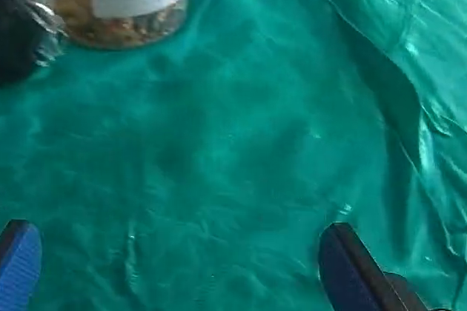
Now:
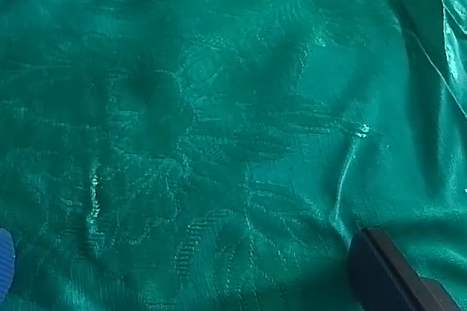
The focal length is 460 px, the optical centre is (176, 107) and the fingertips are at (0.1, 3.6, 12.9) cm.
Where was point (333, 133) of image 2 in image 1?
[322, 210]
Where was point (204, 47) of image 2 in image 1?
[221, 134]
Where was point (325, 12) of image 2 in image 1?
[321, 109]
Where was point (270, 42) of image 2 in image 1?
[275, 133]
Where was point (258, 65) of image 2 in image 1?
[265, 152]
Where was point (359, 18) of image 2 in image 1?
[349, 116]
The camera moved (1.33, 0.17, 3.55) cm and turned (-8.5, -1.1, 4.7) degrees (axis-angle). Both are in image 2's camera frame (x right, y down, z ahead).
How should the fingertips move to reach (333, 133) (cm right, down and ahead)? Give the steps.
Match in image 1: (322, 210)
Lens distortion: too large to triangulate
Depth by eye ≈ 13.7 cm
Right of the camera ≈ 4.9 cm
Down from the camera ≈ 0.8 cm
From the fingertips = (right, down, depth) - fingertips = (4.9, 0.8, 13.7) - (0.1, 3.6, 12.9) = (4.8, -2.8, 0.8) cm
Between the fingers? no
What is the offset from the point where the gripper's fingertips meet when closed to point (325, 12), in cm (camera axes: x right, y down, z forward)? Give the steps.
Match in image 1: (321, 109)
Lens distortion: too large to triangulate
Depth by eye ≈ 17.1 cm
Right of the camera ≈ 5.8 cm
Down from the camera ≈ -3.7 cm
From the fingertips = (right, down, depth) - fingertips = (5.8, -3.7, 17.1) - (0.1, 3.6, 12.9) = (5.7, -7.3, 4.2) cm
Between the fingers? no
